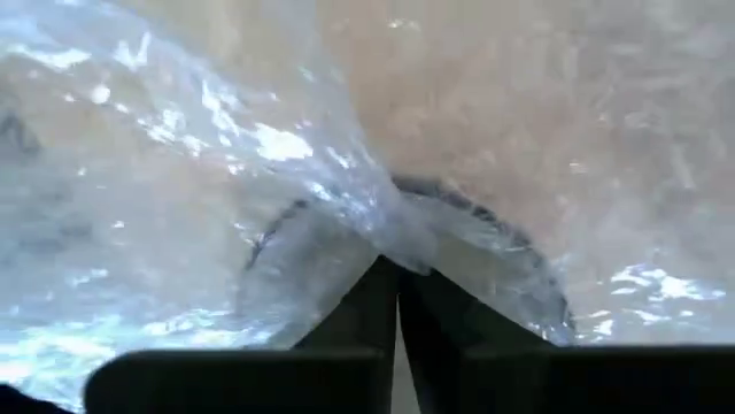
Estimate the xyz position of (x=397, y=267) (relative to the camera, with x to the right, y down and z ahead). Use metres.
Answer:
(0.008, 0.015, 0.093)

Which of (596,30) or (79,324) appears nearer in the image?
(596,30)

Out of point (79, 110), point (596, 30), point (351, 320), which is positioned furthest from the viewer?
point (79, 110)

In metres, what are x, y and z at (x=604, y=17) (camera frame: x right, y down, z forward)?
(0.100, -0.080, 0.155)

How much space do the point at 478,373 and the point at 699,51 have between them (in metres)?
0.177

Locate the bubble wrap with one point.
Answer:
[395,248]

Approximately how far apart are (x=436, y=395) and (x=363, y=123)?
0.140 metres

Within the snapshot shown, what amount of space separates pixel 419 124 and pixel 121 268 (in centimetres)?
17.4

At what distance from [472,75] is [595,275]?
110 millimetres

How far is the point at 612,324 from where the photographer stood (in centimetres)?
17.6

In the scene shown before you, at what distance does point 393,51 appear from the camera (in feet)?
0.583

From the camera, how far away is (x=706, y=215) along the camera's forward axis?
0.160 metres

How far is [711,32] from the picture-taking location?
148 millimetres

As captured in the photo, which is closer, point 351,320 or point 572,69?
point 351,320

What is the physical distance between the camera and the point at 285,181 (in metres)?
0.180

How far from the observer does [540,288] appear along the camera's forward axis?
0.178m

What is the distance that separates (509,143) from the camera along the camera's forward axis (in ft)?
0.570

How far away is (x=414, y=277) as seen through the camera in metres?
0.087
